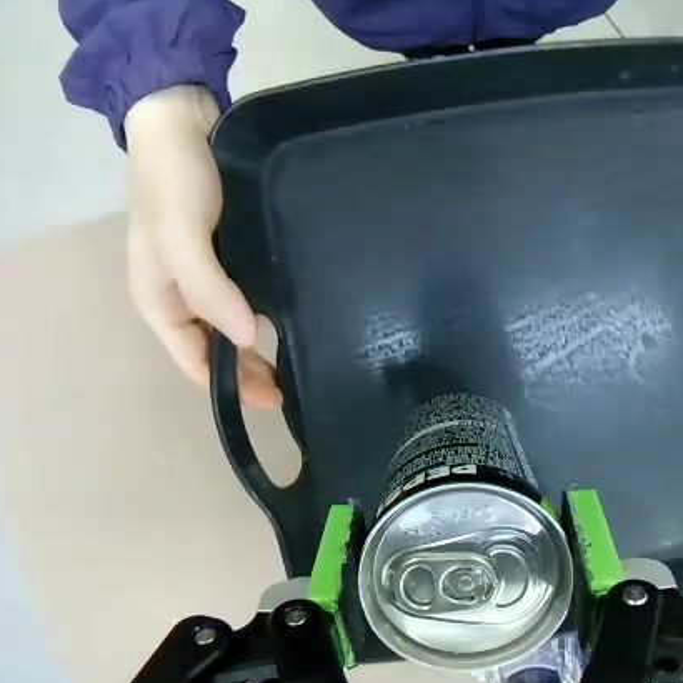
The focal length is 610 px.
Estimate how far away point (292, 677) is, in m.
0.09
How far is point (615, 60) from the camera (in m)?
0.24
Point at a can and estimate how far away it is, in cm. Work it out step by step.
Position in the image: (463, 562)
Edges: (359, 581), (541, 498)
Size in the image = sqrt((541 - 359)^2 + (581 - 498)^2) = 200 px
Physical size ≈ 4.5 cm
Depth = focal length * physical size / size in the image = 610 * 4.5 / 200 = 13.7 cm
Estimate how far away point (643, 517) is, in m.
0.30
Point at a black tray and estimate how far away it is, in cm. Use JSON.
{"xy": [623, 240], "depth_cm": 27.7}
